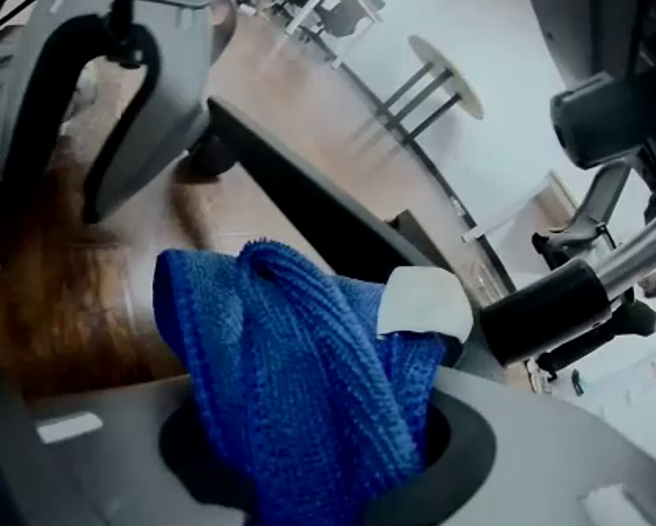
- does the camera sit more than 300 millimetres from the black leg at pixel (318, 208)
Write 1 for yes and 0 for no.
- 0
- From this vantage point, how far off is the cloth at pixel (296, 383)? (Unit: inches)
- 2.4 inches
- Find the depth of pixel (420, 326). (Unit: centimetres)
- 7.1 centimetres
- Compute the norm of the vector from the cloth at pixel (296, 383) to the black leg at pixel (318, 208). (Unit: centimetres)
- 13.9 centimetres
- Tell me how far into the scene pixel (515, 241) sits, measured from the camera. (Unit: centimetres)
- 191.2 centimetres
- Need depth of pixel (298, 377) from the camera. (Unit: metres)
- 0.063 metres
